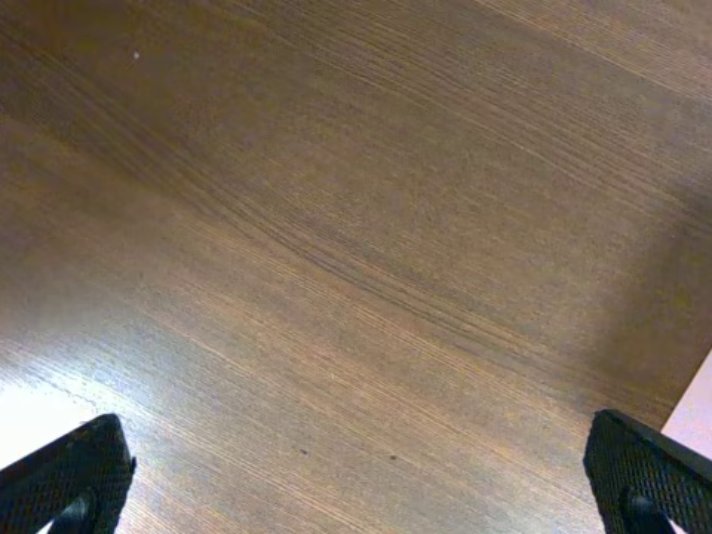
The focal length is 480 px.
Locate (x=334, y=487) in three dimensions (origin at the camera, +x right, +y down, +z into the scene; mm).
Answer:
(-18, 183, 399)

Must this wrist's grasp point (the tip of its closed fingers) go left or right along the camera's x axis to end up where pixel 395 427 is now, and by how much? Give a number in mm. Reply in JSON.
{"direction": "right", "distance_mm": 32}

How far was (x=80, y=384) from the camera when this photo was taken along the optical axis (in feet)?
1.40

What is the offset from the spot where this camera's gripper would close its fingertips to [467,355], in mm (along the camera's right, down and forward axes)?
(92, 39, 302)

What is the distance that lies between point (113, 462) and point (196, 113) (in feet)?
1.31

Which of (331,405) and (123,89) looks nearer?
(331,405)

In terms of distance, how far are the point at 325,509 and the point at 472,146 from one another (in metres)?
0.33

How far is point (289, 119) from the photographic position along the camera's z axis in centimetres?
42.8

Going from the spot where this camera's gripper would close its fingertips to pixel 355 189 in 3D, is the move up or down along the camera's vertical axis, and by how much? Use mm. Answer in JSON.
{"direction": "up", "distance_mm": 101}

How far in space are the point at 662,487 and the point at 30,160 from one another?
53.1 cm

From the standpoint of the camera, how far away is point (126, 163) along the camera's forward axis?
44.0 centimetres

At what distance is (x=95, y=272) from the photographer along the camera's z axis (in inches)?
17.09

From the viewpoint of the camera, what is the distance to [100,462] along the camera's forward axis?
0.281 ft

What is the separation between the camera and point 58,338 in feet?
1.42

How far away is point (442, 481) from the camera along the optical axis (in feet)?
1.28

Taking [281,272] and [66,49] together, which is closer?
[281,272]

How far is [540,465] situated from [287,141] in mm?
346

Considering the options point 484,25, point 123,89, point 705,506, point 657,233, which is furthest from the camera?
point 123,89

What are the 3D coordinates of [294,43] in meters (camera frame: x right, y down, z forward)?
(-0.055, -0.201, 0.433)

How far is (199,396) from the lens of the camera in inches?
16.39

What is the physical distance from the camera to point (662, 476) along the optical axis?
7.2cm

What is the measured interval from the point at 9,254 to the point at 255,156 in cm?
24.6

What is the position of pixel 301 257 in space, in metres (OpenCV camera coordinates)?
(-0.047, -0.008, 0.417)

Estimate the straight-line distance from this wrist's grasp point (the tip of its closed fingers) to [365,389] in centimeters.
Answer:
31.6

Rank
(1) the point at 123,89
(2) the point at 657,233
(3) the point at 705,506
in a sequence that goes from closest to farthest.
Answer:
(3) the point at 705,506
(2) the point at 657,233
(1) the point at 123,89

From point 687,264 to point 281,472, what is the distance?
1.239ft

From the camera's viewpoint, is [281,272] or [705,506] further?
[281,272]
